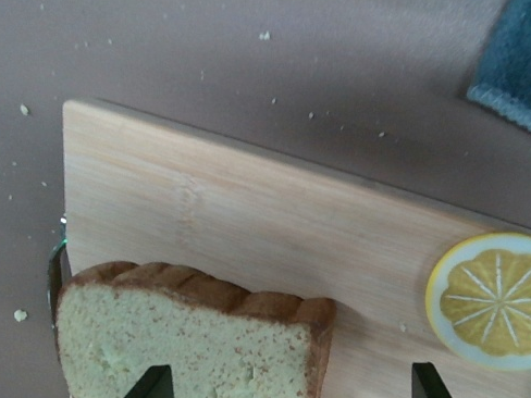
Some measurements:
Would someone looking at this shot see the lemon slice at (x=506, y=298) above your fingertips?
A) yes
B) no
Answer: A
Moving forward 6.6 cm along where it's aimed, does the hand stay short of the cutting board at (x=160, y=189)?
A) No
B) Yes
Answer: A
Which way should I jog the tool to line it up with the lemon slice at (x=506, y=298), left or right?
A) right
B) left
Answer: A
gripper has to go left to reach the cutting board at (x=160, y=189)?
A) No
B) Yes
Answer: B
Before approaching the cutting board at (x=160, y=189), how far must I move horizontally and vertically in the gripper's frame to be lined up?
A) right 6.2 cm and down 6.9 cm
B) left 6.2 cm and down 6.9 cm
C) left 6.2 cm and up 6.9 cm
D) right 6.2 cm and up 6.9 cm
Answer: C
